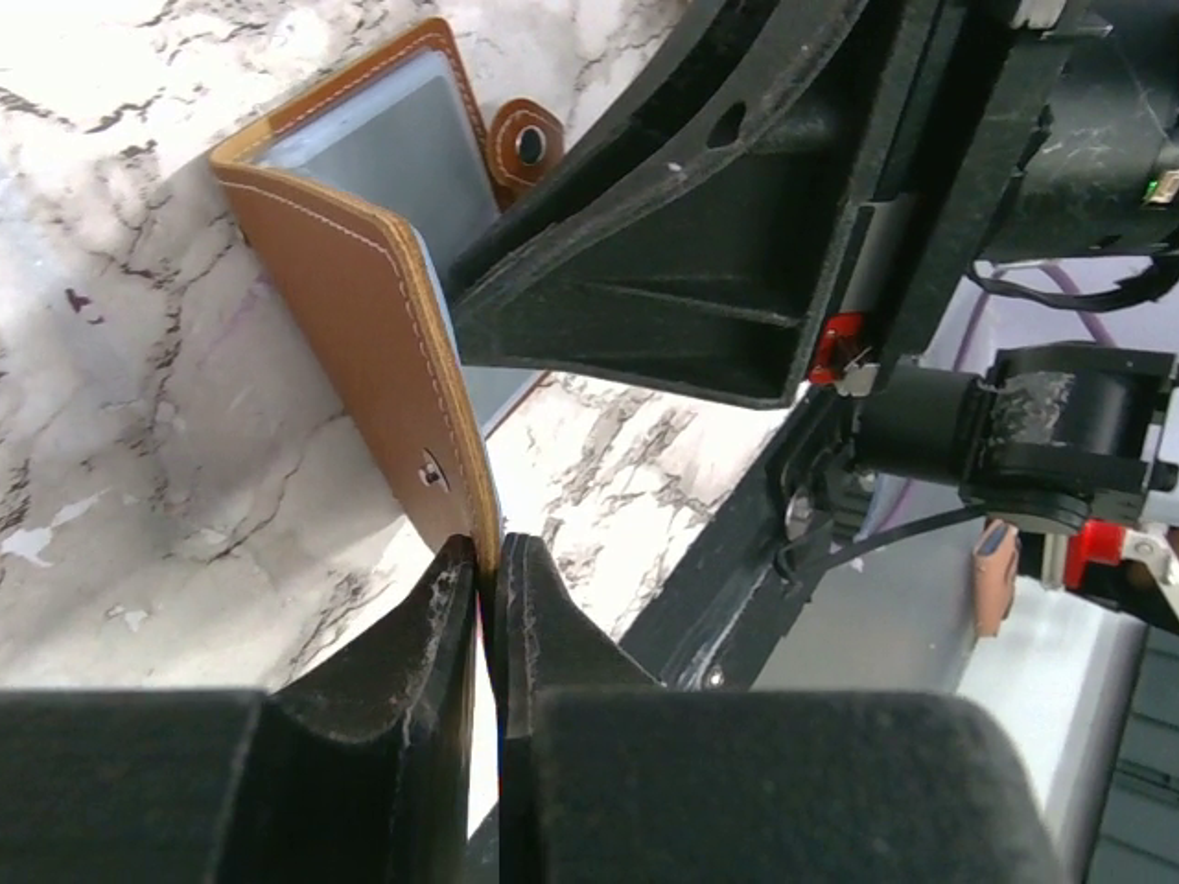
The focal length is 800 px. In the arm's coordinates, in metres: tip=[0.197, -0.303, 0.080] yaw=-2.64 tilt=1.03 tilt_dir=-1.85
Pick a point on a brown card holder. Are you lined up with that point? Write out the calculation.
Brown card holder: pixel (341, 253)
Where the gripper would land if it went straight down: (293, 491)
Gap right in the picture ≈ -0.023 m (as if seen from straight overhead; perspective puts the point's pixel right of the landing spot)
Gap up in the picture ≈ 0.054 m
Picture right, in the arm's axes = (cos(yaw), sin(yaw)) = (cos(-2.64), sin(-2.64)) = (-0.877, -0.481)
Picture up, in the arm's axes = (-sin(yaw), cos(yaw)) = (0.481, -0.877)
Move = gap right * picture right + gap up * picture up = -0.023 * (-0.877, -0.481) + 0.054 * (0.481, -0.877) = (0.046, -0.036) m
Goal = tip + move = (0.197, -0.303) + (0.046, -0.036) = (0.243, -0.339) m
Distance to move = sqrt(0.046^2 + (-0.036)^2) = 0.058 m
Lined up (within 0.02 m)? 0.058 >= 0.02, so no
